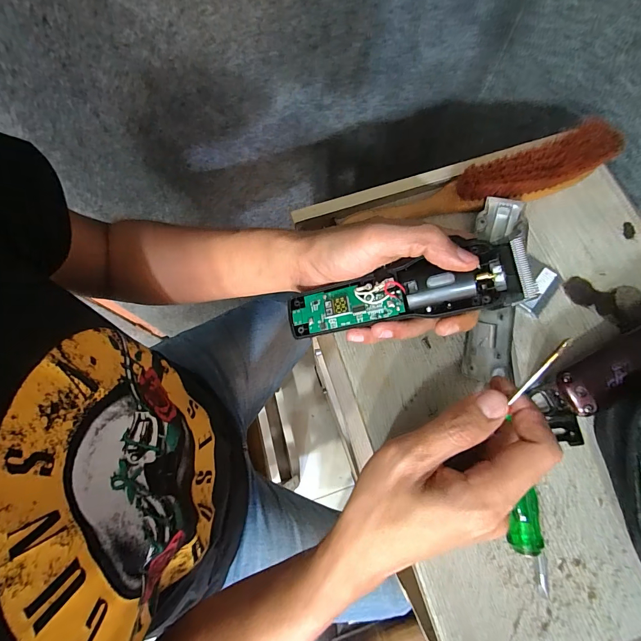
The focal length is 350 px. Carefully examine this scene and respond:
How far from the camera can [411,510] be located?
0.627 ft

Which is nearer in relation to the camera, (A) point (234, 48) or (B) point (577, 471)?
(B) point (577, 471)

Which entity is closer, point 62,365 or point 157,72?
point 62,365

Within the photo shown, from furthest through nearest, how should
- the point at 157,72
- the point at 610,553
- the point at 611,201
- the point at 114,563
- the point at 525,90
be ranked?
the point at 525,90, the point at 157,72, the point at 611,201, the point at 610,553, the point at 114,563

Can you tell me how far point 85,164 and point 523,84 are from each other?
557 mm

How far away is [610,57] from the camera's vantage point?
329 mm

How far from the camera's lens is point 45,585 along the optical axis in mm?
182

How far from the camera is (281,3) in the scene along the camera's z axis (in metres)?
0.360

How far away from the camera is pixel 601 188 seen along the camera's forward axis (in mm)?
323

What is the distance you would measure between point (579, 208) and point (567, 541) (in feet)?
0.902

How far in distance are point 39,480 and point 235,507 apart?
358 millimetres

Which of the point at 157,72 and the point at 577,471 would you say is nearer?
the point at 577,471

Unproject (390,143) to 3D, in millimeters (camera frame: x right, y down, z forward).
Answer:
(122, -309, 610)

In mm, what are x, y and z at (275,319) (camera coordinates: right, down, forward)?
(-84, -3, 654)

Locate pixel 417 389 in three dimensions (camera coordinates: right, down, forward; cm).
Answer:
(7.8, 5.6, 28.2)

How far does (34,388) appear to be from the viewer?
20.5cm

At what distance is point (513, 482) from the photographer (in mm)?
181

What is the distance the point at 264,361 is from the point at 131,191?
0.335m

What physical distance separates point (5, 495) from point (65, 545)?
0.045 m

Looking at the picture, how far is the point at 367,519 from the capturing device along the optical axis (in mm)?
204

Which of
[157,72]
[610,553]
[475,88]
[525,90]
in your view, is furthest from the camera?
[475,88]

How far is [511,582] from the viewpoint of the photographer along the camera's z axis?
0.784 ft

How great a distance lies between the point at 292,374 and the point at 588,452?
958 millimetres
